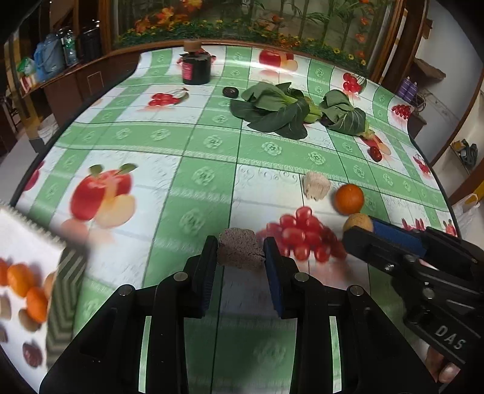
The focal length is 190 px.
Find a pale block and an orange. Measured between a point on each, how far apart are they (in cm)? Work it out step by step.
Pale block: at (316, 185), depth ≈ 16.6 cm
Orange: at (349, 199), depth ≈ 15.3 cm
Difference across the image ≈ 3.3 cm
Depth difference = 16.6 - 15.3 = 1.3 cm
Straight-line distance = √(difference across the image² + depth difference²) = √(3.3² + 1.3²) = 3.5 cm
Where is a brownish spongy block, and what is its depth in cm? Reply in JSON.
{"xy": [240, 252], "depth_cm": 10.7}
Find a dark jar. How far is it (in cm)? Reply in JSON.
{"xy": [197, 68], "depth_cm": 27.7}
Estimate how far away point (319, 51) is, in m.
0.814
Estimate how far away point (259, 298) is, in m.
0.122
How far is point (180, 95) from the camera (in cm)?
27.5
